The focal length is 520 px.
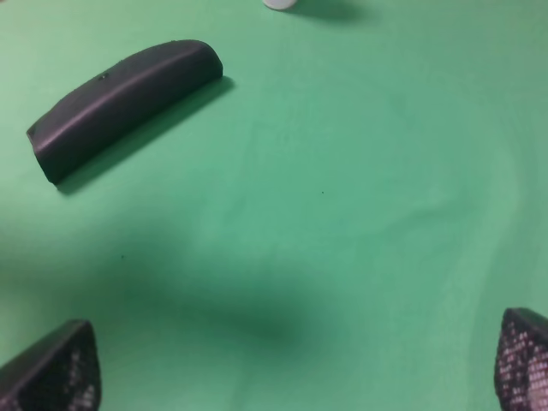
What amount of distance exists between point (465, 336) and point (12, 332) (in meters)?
0.304

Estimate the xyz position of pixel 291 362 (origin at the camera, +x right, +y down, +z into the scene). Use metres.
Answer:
(0.010, 0.101, 0.337)

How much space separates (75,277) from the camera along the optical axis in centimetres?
38.4

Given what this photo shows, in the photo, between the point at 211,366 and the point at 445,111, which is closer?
the point at 211,366

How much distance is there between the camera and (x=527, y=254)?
36.4cm

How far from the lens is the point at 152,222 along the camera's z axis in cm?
40.6

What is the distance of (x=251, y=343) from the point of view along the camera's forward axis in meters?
0.346

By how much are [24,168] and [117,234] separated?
0.372 feet

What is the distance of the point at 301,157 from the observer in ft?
1.407

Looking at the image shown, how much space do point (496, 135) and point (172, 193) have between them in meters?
0.265

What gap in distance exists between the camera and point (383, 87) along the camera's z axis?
1.524ft

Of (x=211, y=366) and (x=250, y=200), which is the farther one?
(x=250, y=200)

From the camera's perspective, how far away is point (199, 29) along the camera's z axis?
528mm

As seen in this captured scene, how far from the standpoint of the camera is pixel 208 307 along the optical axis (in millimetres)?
362

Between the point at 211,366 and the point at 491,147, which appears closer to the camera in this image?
the point at 211,366

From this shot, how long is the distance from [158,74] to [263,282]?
20.5 centimetres

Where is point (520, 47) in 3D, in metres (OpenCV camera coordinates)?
(0.221, -0.144, 0.478)

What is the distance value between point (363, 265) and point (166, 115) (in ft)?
0.736

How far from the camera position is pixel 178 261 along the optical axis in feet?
1.262

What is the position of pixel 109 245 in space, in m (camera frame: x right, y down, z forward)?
(-0.126, 0.030, 0.397)

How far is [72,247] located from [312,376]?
20.4cm
